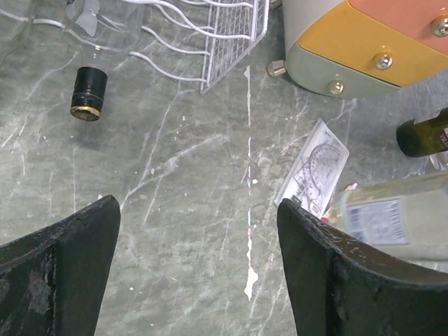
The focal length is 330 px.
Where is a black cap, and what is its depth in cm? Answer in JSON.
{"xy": [91, 77], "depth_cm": 31.8}
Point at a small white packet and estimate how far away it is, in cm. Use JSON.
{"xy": [308, 188], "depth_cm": 49.2}
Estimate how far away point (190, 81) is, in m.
0.441
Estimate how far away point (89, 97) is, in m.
0.314
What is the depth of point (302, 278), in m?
0.106
